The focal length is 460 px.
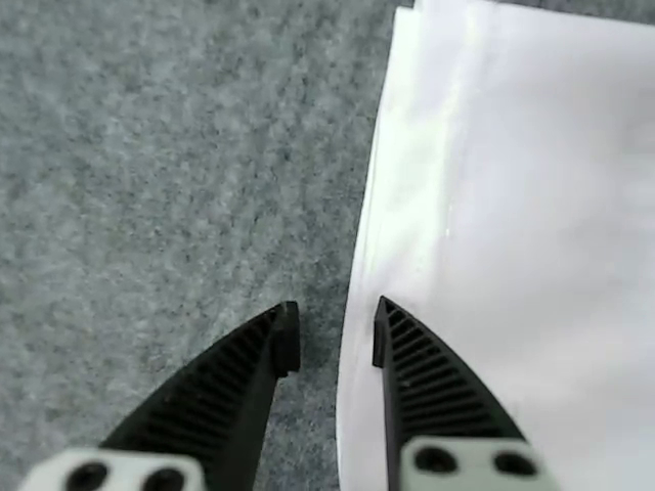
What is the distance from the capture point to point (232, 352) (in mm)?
107

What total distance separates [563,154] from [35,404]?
172 millimetres

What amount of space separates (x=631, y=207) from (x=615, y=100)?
0.096ft

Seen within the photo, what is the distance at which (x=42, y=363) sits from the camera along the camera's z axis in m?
0.14

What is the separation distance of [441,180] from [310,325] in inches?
2.22

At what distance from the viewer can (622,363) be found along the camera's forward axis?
13.2 cm

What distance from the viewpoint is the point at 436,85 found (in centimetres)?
12.9

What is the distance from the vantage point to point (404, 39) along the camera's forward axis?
128 mm

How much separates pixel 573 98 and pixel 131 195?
0.13 metres

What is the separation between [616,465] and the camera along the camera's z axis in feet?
0.44

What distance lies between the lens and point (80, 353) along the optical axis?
14.2cm

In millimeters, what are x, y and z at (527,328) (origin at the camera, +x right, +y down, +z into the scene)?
(61, 25, 134)

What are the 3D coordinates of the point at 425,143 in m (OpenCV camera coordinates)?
(0.031, -0.027, 0.131)

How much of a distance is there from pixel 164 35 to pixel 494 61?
0.09 meters

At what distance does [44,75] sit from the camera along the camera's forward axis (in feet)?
0.44

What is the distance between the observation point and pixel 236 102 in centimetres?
13.2

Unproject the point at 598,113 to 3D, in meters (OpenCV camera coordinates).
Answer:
(0.077, -0.035, 0.127)

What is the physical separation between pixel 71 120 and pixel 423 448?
0.414 ft
